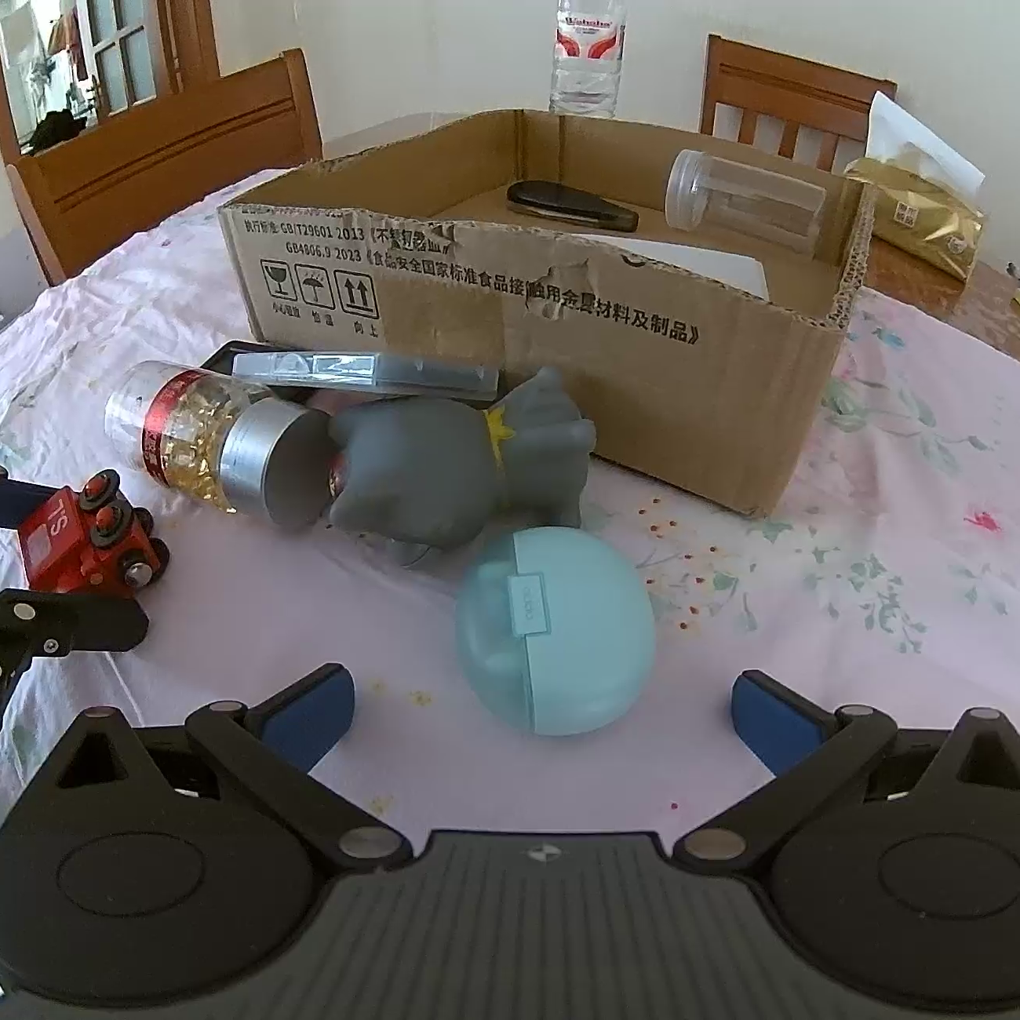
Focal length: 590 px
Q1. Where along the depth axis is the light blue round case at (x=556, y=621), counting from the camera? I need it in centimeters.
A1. 14.0 cm.

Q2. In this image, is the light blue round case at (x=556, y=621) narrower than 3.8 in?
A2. Yes.

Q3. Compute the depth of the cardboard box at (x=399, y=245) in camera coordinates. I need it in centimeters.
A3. 17.0 cm.

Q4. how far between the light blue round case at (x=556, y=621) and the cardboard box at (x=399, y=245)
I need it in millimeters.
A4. 130 mm.

